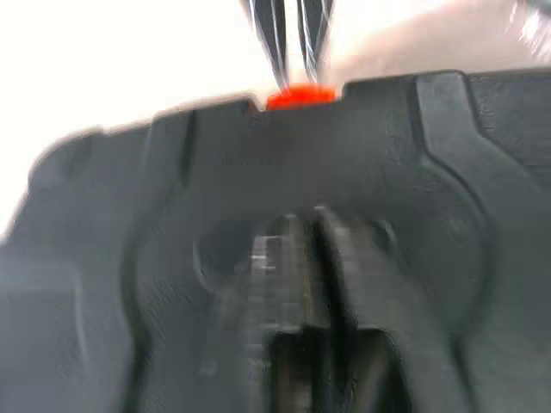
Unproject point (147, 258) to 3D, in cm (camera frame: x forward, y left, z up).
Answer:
(12.2, 4.7, -1.8)

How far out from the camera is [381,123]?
13.0 centimetres

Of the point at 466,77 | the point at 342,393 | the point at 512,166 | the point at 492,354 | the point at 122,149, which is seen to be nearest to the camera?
the point at 342,393

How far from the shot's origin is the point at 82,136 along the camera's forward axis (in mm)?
177

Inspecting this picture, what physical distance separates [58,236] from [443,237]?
0.15 meters

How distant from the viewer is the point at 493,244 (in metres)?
0.10

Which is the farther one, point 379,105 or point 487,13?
point 487,13

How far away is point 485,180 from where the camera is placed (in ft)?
0.35

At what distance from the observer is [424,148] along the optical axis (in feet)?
0.40

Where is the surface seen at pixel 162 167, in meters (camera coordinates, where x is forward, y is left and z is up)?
(0.147, 0.050, 0.018)

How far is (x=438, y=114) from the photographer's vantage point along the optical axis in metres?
0.13

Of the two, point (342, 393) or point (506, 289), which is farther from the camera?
point (506, 289)

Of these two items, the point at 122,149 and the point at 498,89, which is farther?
the point at 122,149

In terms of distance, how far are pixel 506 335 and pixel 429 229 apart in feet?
0.11

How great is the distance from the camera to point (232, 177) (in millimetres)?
134

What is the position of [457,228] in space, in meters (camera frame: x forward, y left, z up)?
(0.101, -0.055, -0.006)

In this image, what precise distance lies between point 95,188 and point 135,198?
0.082ft

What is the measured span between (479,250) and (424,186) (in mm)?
27

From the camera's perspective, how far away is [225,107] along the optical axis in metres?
0.15

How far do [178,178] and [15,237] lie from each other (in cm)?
8.1

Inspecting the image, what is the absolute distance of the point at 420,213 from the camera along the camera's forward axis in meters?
0.11

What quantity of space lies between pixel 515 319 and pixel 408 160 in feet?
0.19

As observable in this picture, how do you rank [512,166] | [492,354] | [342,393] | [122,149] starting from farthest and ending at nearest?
[122,149] > [512,166] > [492,354] > [342,393]
